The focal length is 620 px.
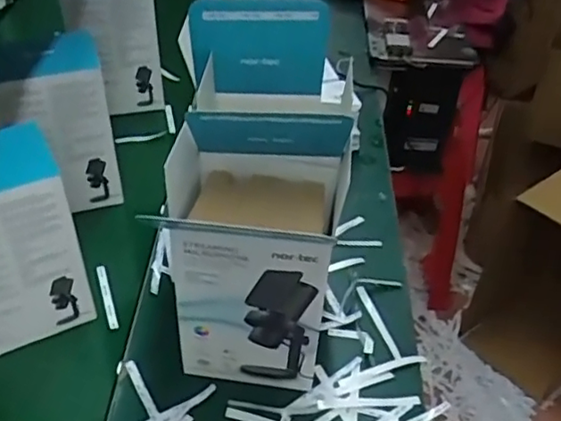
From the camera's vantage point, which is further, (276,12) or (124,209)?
(124,209)

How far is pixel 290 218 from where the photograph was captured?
661 millimetres

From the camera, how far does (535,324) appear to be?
5.322 feet

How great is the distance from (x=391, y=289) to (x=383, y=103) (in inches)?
20.15

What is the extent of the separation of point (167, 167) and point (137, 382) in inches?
11.37

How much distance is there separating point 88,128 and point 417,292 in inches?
43.84

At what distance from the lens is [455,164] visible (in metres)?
1.482

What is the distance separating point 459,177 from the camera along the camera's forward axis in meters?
1.532

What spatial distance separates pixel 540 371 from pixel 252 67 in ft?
4.308

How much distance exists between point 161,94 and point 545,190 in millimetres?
804

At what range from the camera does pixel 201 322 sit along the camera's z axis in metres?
0.642

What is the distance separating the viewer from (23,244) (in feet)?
2.134

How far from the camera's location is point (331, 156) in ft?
2.052

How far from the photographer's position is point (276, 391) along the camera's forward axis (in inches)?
27.32

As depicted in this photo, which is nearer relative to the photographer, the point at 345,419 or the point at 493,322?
the point at 345,419

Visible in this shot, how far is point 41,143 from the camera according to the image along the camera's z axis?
64.1 cm

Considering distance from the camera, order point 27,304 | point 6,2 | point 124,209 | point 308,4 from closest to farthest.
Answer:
point 308,4 → point 27,304 → point 124,209 → point 6,2

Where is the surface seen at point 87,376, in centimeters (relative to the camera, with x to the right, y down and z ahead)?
(-24.1, 20.8, 76.3)

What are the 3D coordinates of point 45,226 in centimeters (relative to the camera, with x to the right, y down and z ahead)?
(-25.2, 1.7, 65.2)

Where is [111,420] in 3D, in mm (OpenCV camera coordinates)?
(-182, 227, 661)

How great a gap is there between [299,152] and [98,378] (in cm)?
39.2

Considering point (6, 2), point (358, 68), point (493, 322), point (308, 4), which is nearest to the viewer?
point (308, 4)

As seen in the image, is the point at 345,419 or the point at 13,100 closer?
the point at 345,419
